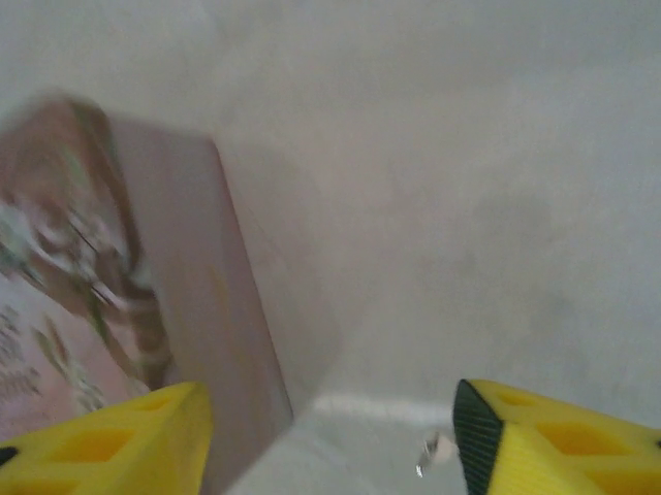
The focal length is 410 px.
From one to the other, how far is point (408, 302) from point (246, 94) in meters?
0.14

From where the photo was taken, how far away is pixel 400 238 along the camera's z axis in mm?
189

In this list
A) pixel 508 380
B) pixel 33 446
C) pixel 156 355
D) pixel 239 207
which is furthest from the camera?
pixel 239 207

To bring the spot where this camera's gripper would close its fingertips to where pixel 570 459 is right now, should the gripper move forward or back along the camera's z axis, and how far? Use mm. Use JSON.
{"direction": "back", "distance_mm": 33}

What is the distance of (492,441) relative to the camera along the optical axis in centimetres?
7.3

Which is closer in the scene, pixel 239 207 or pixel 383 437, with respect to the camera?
pixel 383 437

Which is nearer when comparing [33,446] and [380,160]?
[33,446]

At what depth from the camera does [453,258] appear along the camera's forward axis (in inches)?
7.08

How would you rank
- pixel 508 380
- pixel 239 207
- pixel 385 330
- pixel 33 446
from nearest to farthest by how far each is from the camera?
1. pixel 33 446
2. pixel 508 380
3. pixel 385 330
4. pixel 239 207

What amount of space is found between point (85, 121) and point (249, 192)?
0.283 ft

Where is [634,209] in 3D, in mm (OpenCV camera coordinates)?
(117, -15, 152)

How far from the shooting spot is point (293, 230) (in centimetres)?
21.1

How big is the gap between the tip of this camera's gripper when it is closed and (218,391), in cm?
9.6

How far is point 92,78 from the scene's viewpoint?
0.26 m

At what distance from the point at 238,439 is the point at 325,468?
0.207 ft

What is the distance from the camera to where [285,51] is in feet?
0.67

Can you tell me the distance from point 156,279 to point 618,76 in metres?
0.19

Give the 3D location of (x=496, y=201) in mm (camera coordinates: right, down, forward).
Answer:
(72, -20, 171)

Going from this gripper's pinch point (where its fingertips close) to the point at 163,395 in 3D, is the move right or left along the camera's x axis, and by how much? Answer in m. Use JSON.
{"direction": "left", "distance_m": 0.035}

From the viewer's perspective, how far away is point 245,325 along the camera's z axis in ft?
0.66

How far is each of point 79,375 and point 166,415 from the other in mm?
109

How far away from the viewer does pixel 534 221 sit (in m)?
0.17

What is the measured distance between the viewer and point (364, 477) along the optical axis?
20.6 cm

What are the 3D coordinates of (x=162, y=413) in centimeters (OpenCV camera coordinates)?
(-3.0, 3.0, 7.4)

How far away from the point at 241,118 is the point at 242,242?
67 millimetres

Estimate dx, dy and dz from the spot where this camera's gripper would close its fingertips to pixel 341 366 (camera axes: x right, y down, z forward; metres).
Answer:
(0.006, 0.025, 0.113)

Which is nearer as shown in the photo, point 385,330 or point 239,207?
point 385,330
